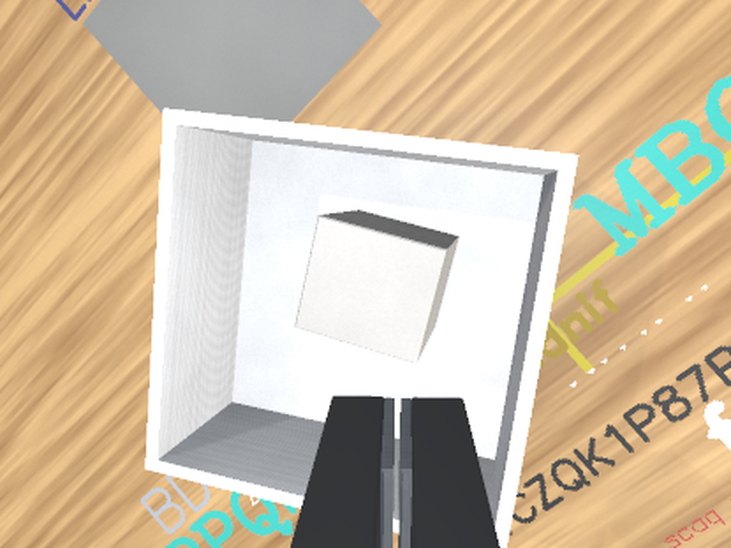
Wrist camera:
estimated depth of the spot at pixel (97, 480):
8.9 in
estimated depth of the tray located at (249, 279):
7.5 in
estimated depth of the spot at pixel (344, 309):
5.5 in
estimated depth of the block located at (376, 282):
5.4 in
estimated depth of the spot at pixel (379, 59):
6.7 in
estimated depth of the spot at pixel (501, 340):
6.8 in
